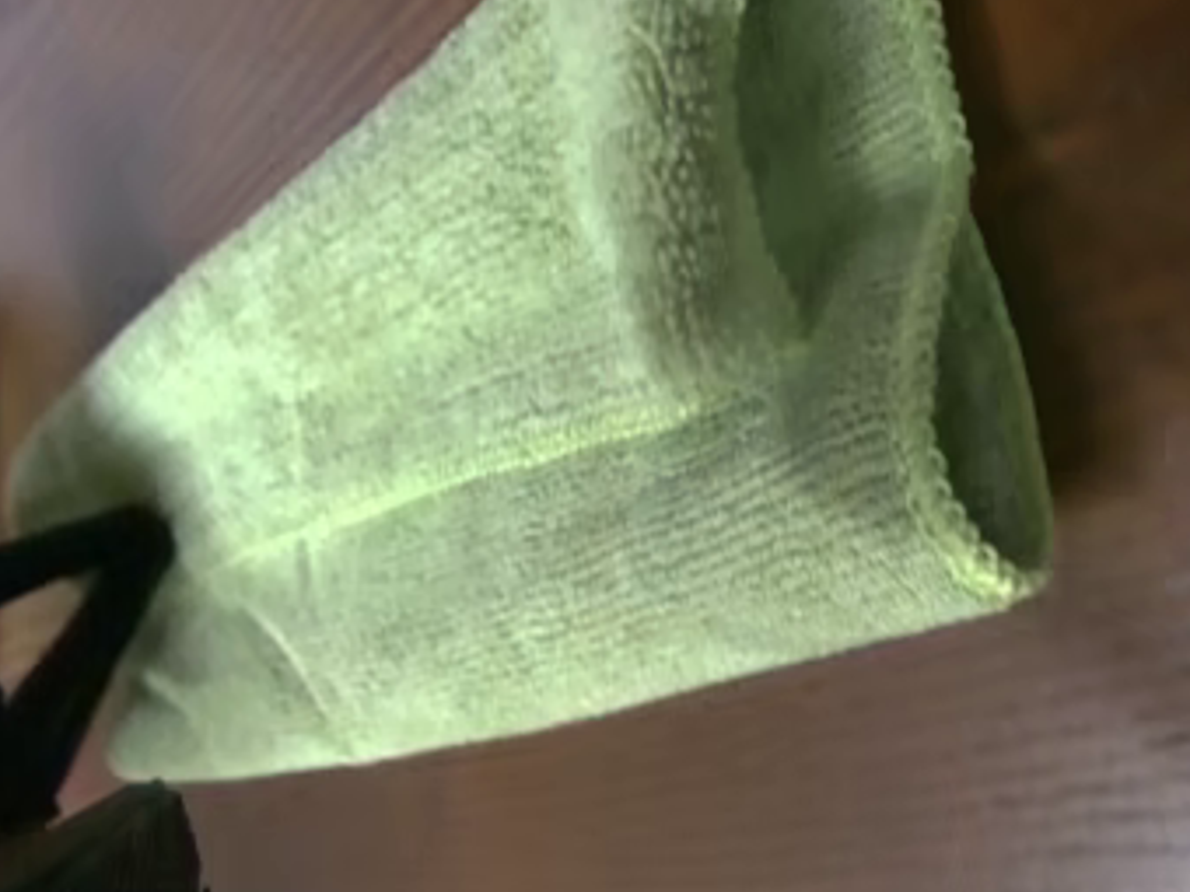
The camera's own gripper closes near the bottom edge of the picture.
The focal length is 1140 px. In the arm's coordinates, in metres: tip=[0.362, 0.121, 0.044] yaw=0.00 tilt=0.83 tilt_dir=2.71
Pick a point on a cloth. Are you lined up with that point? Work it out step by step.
Cloth: at (565, 421)
Going straight down, the gripper lands at: (1042, 707)
Error right in the image ~ -0.071 m
Error up in the image ~ 0.030 m
Image right, in the arm's axes = (cos(yaw), sin(yaw)) = (cos(0.00), sin(0.00)) = (1.000, 0.000)
Image up, in the arm's axes = (-sin(yaw), cos(yaw)) = (0.000, 1.000)
Move = error right * image right + error up * image up = -0.071 * (1.000, 0.000) + 0.030 * (0.000, 1.000) = (-0.071, 0.030) m
New position = tip + move = (0.362, 0.121) + (-0.071, 0.030) = (0.291, 0.151) m
Distance to move = sqrt((-0.071)**2 + 0.030**2) = 0.077 m
Lined up (within 0.02 m)? 0.077 >= 0.02, so no
